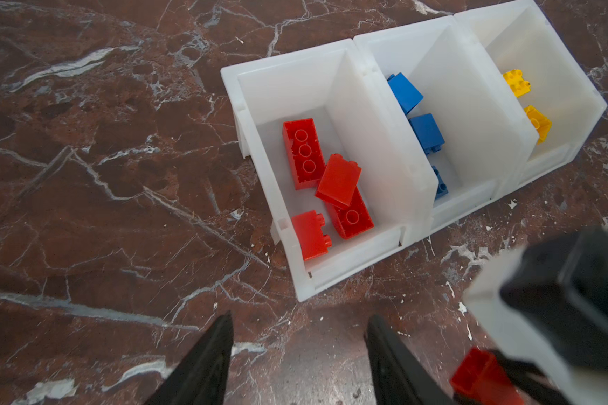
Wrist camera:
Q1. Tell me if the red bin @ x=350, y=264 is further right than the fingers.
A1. Yes

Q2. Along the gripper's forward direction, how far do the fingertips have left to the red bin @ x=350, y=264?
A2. 9.4 cm

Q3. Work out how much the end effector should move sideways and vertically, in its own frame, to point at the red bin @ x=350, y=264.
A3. 4.5 cm right / 5.4 cm down

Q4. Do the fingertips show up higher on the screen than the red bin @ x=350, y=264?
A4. No

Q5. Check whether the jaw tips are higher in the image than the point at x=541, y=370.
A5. Yes

